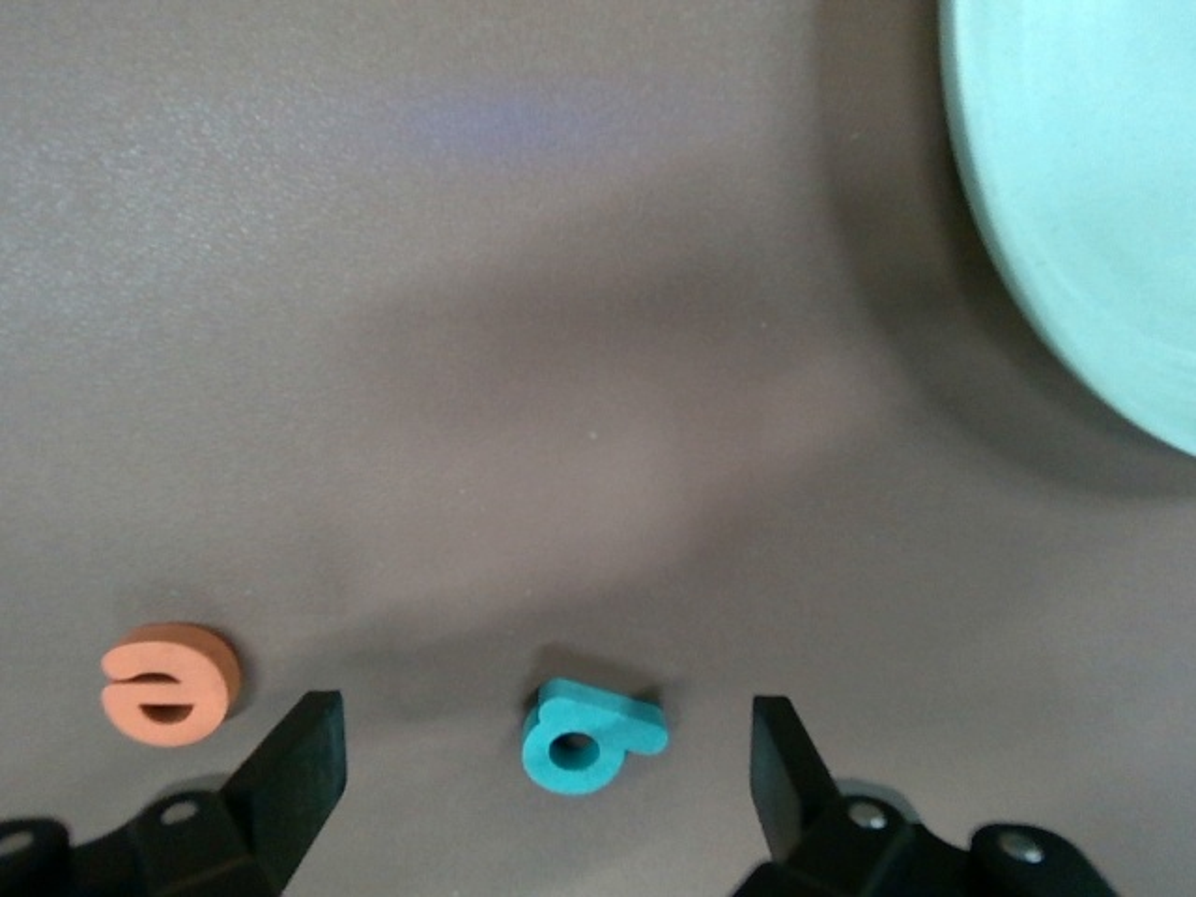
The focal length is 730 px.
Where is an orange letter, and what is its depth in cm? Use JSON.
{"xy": [172, 690], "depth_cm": 15.1}
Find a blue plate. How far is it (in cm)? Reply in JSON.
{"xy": [1069, 94], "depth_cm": 14.2}
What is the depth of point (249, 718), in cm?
16.3
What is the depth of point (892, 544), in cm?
16.9
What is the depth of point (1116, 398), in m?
0.136
